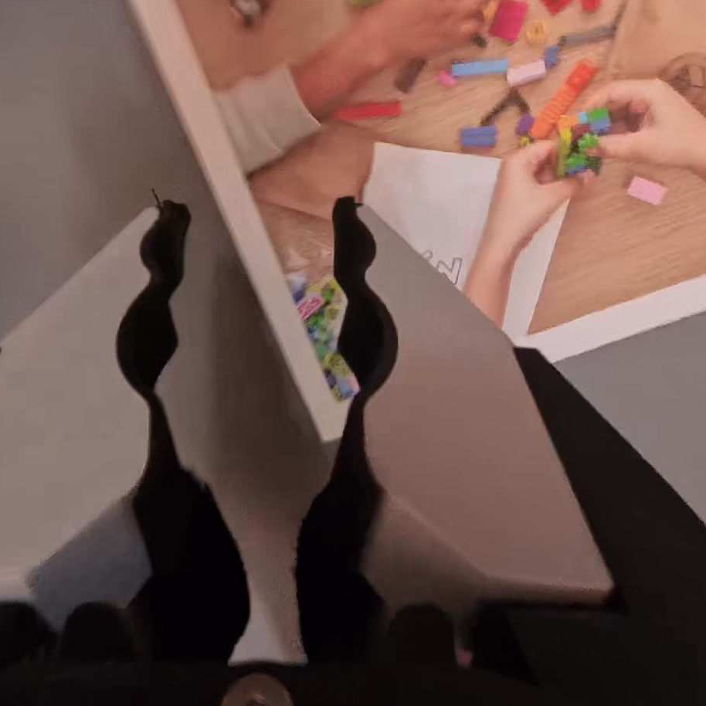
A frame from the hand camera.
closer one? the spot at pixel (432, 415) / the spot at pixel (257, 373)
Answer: The spot at pixel (432, 415)
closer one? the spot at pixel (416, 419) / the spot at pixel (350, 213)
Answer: The spot at pixel (416, 419)
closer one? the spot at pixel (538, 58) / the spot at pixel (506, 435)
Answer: The spot at pixel (506, 435)
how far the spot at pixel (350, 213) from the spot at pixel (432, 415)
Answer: 6.0 centimeters
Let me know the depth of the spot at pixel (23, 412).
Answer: 7.8 centimeters
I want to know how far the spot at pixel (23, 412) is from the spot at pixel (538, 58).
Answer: 15.9 centimeters
